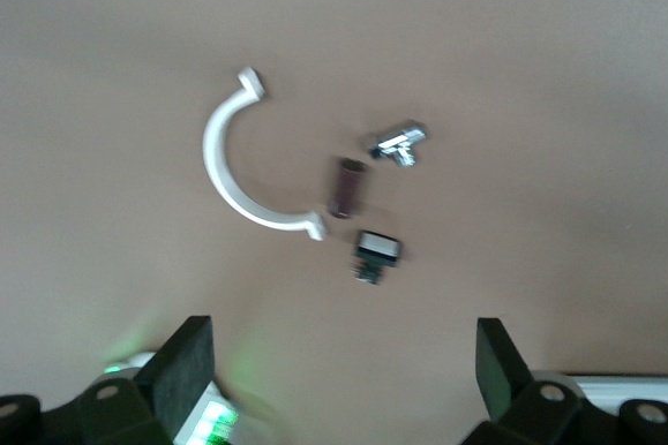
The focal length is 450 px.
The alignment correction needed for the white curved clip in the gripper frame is 162 mm to the left and 70 mm up.
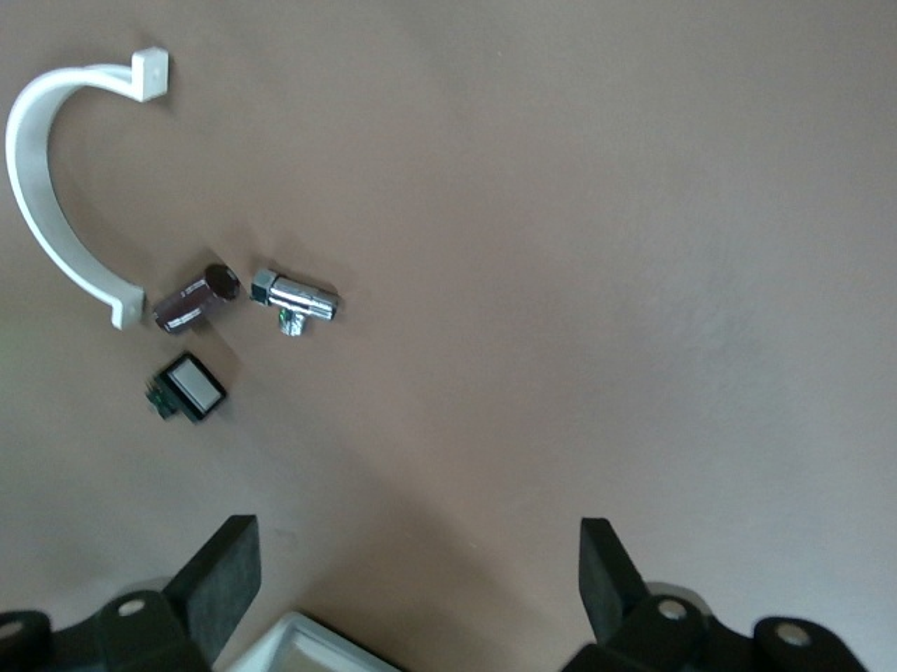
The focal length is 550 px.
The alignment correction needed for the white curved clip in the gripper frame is 173 mm to the left and 201 mm up.
